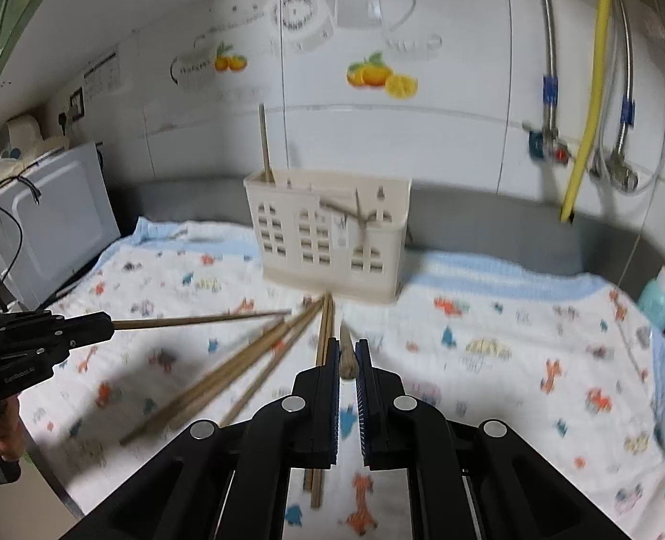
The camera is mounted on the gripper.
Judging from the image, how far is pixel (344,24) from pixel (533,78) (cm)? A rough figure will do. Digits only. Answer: 28
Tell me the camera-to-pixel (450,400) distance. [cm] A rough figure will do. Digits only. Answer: 24
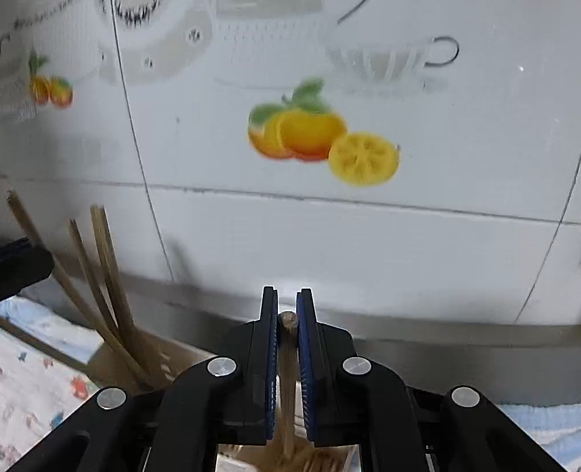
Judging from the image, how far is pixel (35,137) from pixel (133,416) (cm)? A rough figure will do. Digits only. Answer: 34
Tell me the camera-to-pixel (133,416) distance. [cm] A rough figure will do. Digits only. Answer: 7
